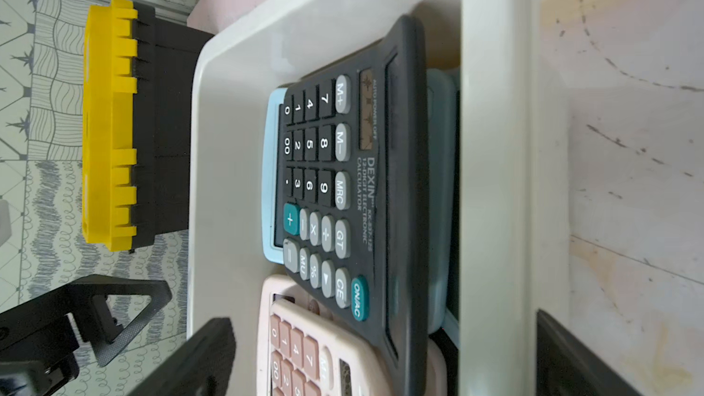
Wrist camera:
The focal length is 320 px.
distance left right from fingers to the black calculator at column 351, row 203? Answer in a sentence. In the left-right direction, the black calculator at column 351, row 203 is displaced from the claw by 1 cm to the left.
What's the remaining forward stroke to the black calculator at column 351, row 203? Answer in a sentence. Along the tool axis, the black calculator at column 351, row 203 sits beyond the tool tip by 4 cm.
